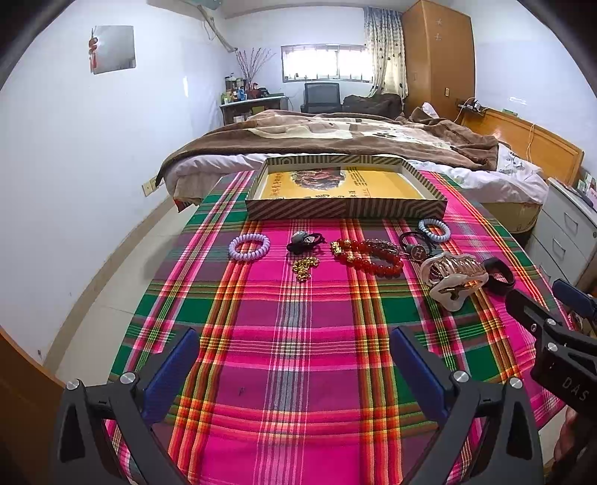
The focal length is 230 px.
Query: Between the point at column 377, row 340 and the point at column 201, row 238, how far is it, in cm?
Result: Just about 27.1 centimetres.
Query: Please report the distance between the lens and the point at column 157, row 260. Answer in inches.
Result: About 43.4 inches.
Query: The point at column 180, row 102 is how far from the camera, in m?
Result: About 1.447 metres from the camera.
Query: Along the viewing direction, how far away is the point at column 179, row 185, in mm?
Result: Roughly 798 millimetres from the viewpoint.
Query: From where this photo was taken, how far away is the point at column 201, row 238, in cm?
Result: Maybe 31.9 centimetres.
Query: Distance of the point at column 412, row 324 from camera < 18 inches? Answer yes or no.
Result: Yes
